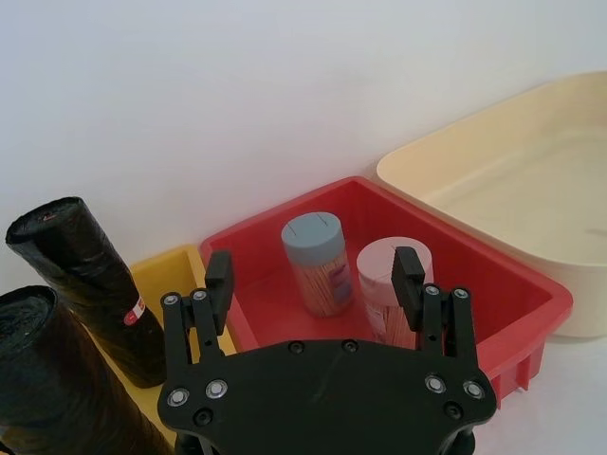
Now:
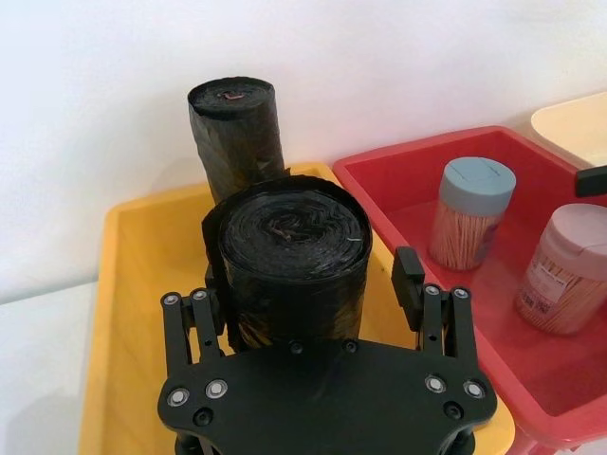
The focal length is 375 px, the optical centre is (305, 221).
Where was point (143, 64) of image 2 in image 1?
[7, 200]
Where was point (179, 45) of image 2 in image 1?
[36, 178]
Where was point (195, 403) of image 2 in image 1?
on the gripper
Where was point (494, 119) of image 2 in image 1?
[360, 170]
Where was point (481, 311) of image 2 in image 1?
hidden
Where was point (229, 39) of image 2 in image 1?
[80, 163]
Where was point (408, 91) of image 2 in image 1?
[262, 166]
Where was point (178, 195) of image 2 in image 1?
hidden
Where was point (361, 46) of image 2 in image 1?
[201, 143]
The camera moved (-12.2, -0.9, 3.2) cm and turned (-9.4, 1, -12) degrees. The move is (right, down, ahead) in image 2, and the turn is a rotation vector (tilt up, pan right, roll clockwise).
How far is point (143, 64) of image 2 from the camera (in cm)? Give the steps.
Same point in image 1: (7, 200)
Lens distortion: small
With the camera's turn undone = (7, 200) rotated by (9.4, -1, 12) degrees = (3, 71)
Parallax in x = 3 - 143 = -140 px
Pixels from centre = 3 - 305 = -302 px
Depth = (focal length × move right - pixels from centre × move ahead) / parallax = (375 × (-12.2) - (-302) × 3.2) / (-140) = (-4575 - (-966.4)) / (-140) = -3608.6 / (-140) = 25.8 cm
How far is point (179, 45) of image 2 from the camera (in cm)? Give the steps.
Same point in image 1: (36, 178)
Lens distortion: small
With the camera's turn undone = (36, 178) rotated by (9.4, -1, 12) degrees = (36, 53)
Parallax in x = 36 - 179 = -143 px
Pixels from centre = 36 - 305 = -269 px
Depth = (focal length × move right - pixels from centre × move ahead) / parallax = (375 × (-12.2) - (-269) × 3.2) / (-143) = (-4575 - (-860.8)) / (-143) = -3714.2 / (-143) = 26.0 cm
